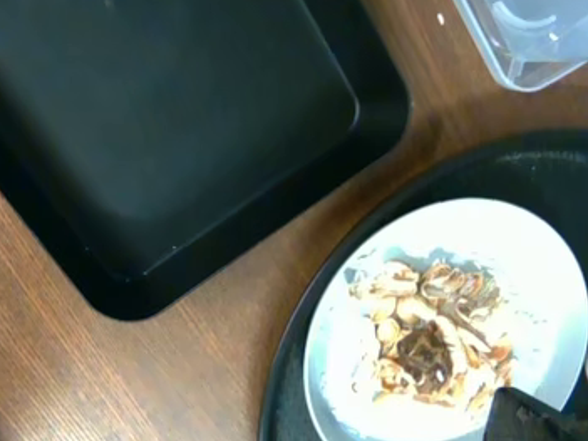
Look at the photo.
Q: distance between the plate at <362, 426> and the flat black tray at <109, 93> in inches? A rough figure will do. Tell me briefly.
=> roughly 10 inches
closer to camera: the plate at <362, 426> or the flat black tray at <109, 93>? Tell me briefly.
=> The flat black tray is the nearer one.
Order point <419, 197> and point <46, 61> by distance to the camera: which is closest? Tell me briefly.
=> Point <46, 61>, by the look of it.
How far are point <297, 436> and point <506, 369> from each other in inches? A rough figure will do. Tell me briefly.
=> Close to 6 inches.
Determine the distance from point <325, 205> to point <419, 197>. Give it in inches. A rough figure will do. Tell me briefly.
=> They're about 2 inches apart.
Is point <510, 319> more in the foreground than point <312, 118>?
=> No
